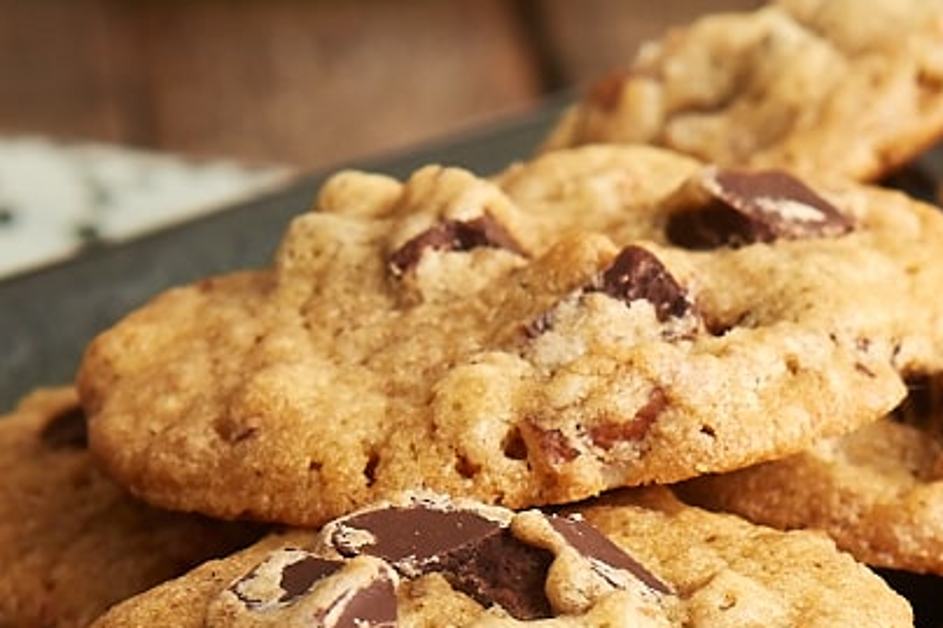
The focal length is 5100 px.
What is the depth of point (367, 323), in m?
0.437
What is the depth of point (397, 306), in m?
0.438
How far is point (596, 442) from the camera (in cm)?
41.1
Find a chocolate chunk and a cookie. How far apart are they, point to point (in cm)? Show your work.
Chocolate chunk: at (453, 552), depth ≈ 40.1 cm
Cookie: at (526, 335), depth ≈ 42.4 cm
Gap across the image ≈ 1.7 cm
Depth gap = 42.4 - 40.1 = 2.3 cm
Distance = sqrt(gap across the image^2 + depth gap^2) = sqrt(1.7^2 + 2.3^2) = 2.9 cm
